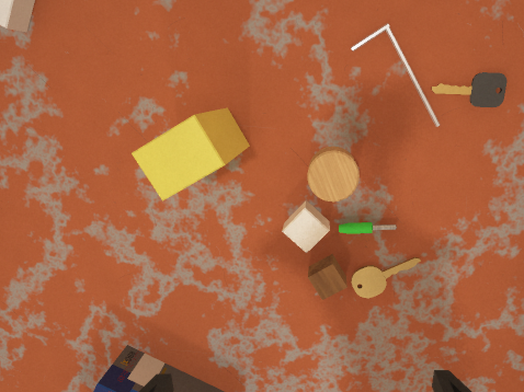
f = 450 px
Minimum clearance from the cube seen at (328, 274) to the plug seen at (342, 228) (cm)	1.9
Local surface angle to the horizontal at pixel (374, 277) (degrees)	0
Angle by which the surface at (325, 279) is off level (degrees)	0
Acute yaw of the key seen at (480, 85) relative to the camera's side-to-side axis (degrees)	1
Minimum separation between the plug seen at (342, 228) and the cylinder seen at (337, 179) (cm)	2.3
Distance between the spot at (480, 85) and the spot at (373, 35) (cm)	7.9
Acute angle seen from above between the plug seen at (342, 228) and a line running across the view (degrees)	4
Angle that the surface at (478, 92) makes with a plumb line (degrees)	90
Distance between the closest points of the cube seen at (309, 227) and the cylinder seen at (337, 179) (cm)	1.2
